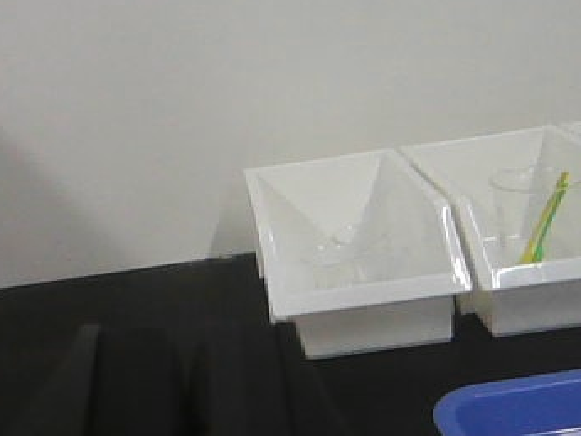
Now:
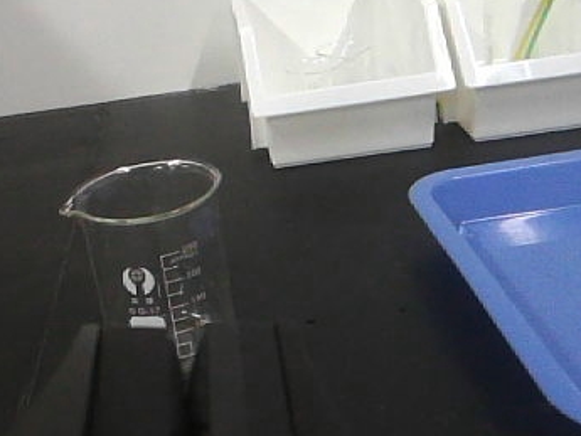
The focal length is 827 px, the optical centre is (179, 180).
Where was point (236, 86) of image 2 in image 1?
[253, 258]
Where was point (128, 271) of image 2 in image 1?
out of view
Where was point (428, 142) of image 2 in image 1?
[448, 337]
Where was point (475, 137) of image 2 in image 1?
[494, 332]
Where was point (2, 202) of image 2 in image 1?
[24, 395]
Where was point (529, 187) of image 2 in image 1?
[551, 407]
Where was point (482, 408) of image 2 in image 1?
out of view
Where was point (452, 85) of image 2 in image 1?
[468, 286]
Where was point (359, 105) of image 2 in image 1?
[377, 305]
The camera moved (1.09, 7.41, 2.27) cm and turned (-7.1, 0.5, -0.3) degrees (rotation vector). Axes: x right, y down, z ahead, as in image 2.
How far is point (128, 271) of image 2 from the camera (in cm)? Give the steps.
Same point in image 1: out of view, so can't triangulate
Estimated depth ≈ 39.9 cm
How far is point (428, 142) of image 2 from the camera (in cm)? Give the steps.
Same point in image 1: (448, 337)
Lens distortion: small
With the camera's turn undone = (448, 337) rotated by (7.1, -0.5, 0.3) degrees = (435, 234)
Shift in y = 234 - 142 = 92 px
Pixels from centre = 234 - 180 = 54 px
Depth = (focal length × move down - pixels from centre × move ahead) / shift = (827 × 7.41 - 54 × 2.27) / 92 = (6128.07 - 122.58) / 92 = 6005.49 / 92 = 65.3 cm
